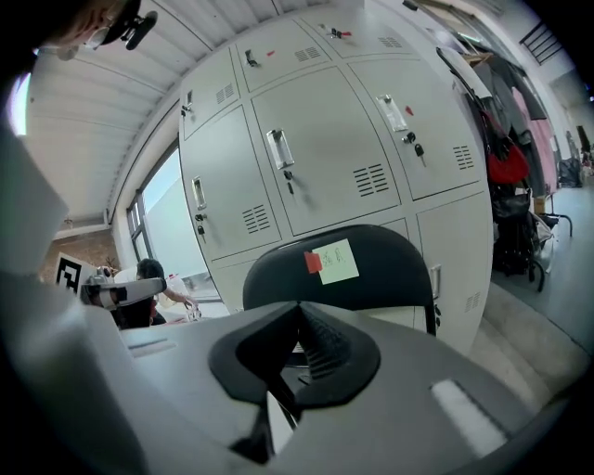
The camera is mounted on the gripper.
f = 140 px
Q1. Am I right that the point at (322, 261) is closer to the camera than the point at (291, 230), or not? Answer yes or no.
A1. Yes

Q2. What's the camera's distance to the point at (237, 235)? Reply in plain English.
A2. The scene depth at the point at (237, 235) is 36.3 centimeters.

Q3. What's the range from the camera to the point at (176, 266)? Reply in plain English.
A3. Relative to the camera, the point at (176, 266) sits at a depth of 161.1 centimeters.

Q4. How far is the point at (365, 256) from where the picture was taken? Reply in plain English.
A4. In this image, the depth of the point at (365, 256) is roughly 26.1 centimeters.

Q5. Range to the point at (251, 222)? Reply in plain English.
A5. The depth of the point at (251, 222) is 34.7 centimeters.

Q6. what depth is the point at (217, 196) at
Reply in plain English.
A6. The distance between the lens and the point at (217, 196) is 35.9 centimeters.

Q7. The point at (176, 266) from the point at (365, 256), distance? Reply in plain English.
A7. The Euclidean distance from the point at (176, 266) to the point at (365, 256) measures 237.4 centimeters.

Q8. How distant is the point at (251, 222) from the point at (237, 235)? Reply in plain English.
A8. The distance from the point at (237, 235) to the point at (251, 222) is 6.1 centimeters.

